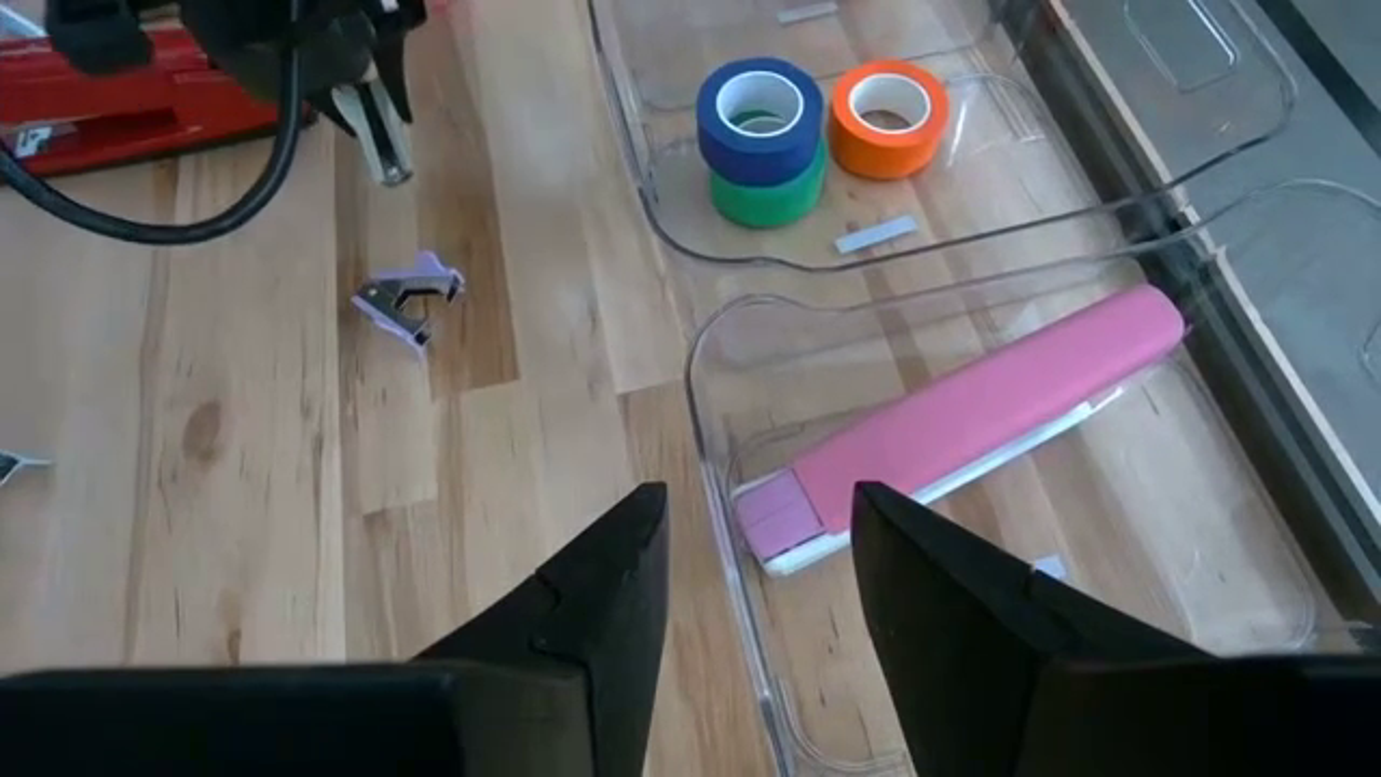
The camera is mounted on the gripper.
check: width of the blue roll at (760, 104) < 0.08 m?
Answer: yes
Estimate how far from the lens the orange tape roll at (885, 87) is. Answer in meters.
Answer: I'd say 0.379 m.
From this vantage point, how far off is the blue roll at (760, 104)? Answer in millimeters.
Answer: I'd estimate 352 mm.
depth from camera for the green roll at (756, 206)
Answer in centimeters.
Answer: About 35.7 cm from the camera.
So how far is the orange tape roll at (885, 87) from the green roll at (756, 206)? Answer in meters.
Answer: ~0.103 m
